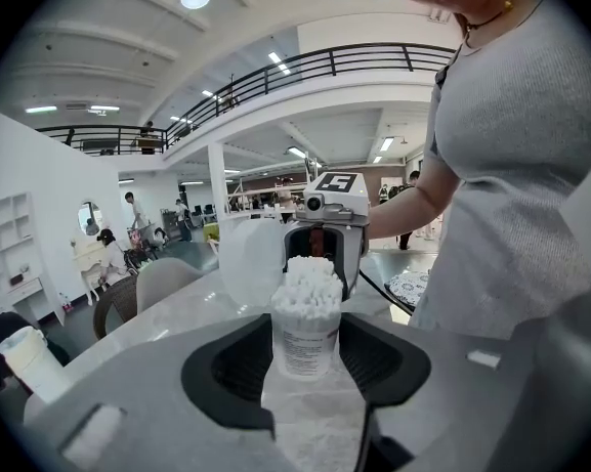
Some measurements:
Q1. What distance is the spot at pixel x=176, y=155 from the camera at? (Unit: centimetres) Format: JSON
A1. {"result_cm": 349.9}

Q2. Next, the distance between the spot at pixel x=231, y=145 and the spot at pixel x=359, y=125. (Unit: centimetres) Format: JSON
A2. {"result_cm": 342.2}

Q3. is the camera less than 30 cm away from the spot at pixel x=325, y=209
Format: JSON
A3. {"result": true}

